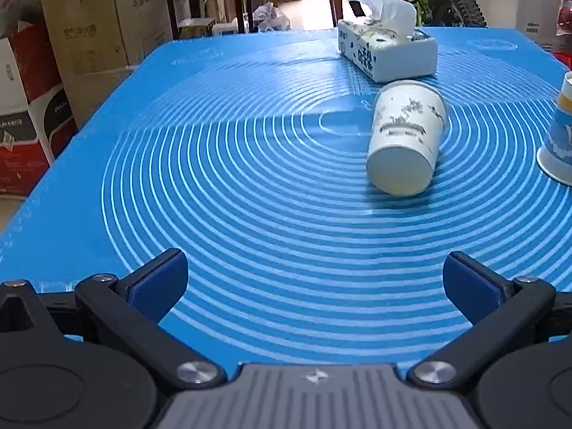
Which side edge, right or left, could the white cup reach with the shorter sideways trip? right
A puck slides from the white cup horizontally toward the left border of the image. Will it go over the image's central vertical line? yes
